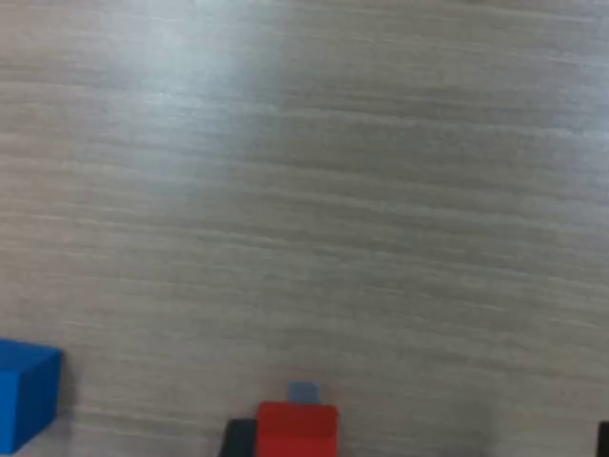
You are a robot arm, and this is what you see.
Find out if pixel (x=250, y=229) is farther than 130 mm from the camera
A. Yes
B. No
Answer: A. Yes
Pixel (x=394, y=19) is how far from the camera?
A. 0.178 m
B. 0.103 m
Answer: A. 0.178 m
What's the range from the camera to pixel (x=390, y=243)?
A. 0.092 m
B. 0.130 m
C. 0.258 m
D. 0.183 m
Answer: D. 0.183 m
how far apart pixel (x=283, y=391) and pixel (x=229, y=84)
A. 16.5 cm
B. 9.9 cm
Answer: B. 9.9 cm
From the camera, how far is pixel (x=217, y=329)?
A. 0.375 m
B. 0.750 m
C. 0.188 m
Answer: C. 0.188 m
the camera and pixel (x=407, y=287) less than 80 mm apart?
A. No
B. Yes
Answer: A. No
